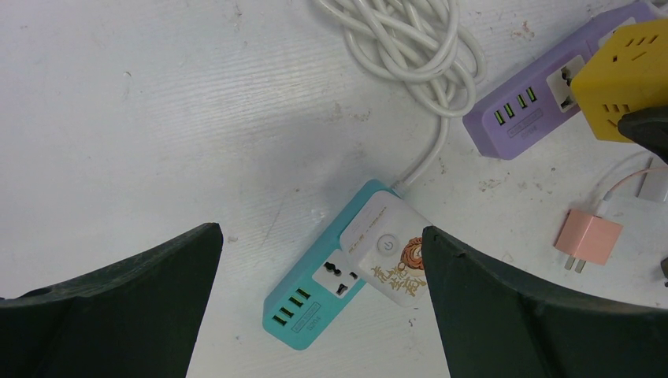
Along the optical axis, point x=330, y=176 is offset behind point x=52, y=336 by 24 centimetres.
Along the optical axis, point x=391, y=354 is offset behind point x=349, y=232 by 9 centimetres.
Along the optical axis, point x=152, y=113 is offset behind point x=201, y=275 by 14 centimetres.
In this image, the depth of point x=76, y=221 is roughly 28 centimetres.
